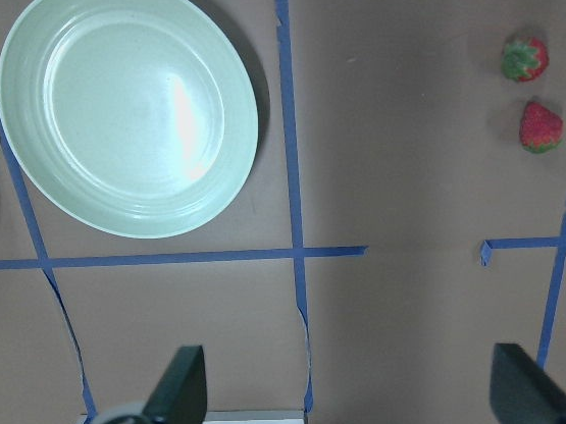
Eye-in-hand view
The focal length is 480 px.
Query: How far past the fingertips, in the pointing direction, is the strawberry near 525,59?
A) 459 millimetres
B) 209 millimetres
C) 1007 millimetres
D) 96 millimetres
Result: B) 209 millimetres
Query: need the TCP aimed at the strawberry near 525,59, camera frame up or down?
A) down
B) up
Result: B) up
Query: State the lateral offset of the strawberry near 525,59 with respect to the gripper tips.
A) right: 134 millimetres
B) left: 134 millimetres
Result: A) right: 134 millimetres
